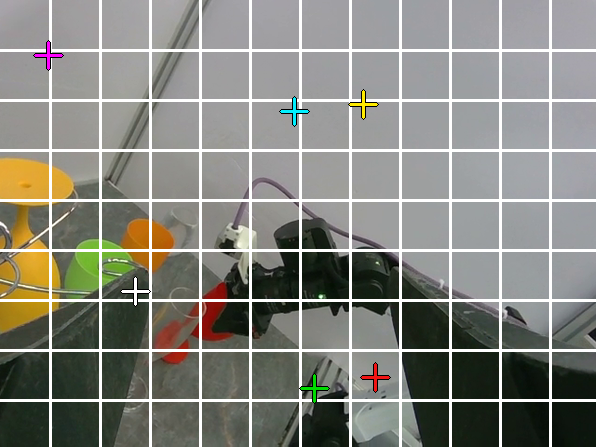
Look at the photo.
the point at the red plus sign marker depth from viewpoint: 37.8 inches
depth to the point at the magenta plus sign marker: 26.6 inches
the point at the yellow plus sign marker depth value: 32.6 inches
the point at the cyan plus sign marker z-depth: 34.5 inches
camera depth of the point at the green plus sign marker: 34.3 inches
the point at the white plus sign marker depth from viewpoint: 5.0 inches
